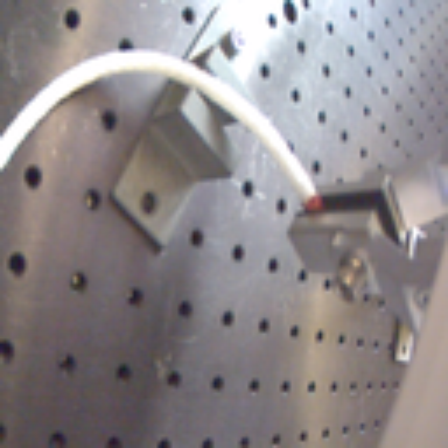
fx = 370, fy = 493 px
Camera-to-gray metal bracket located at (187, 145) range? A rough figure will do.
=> 0.14 meters
